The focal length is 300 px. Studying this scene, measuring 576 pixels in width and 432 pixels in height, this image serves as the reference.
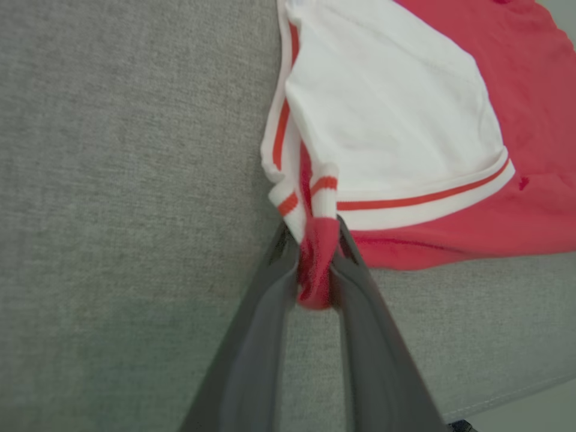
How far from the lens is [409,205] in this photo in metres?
0.136

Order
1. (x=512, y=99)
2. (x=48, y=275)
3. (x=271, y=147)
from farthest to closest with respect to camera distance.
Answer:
(x=512, y=99), (x=271, y=147), (x=48, y=275)

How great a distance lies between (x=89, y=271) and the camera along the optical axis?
3.68 inches

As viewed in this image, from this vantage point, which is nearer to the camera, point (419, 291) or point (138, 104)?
point (138, 104)

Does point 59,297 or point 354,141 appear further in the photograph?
point 354,141

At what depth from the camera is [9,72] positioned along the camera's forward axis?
0.292ft

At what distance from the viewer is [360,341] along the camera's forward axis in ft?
0.208

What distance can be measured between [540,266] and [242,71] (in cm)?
23.3

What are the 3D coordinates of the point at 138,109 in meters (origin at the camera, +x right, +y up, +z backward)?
(-0.053, 0.038, -0.103)

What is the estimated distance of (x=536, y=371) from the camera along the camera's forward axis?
7.53 inches

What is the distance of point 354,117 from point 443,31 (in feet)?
0.390

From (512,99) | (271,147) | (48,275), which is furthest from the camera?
(512,99)

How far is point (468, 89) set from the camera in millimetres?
162

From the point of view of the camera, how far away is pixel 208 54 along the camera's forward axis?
116 mm

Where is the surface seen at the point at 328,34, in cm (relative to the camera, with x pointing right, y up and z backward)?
(1.9, 8.7, -13.5)

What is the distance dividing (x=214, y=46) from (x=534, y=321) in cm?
25.4

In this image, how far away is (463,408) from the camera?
0.522 feet

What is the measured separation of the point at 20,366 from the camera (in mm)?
85

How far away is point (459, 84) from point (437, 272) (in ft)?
0.355

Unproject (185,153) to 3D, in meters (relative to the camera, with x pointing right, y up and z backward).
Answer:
(-0.037, 0.023, -0.108)

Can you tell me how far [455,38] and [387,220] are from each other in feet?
0.506

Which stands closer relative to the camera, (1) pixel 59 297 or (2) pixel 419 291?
(1) pixel 59 297

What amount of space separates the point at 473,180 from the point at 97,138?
17.2cm
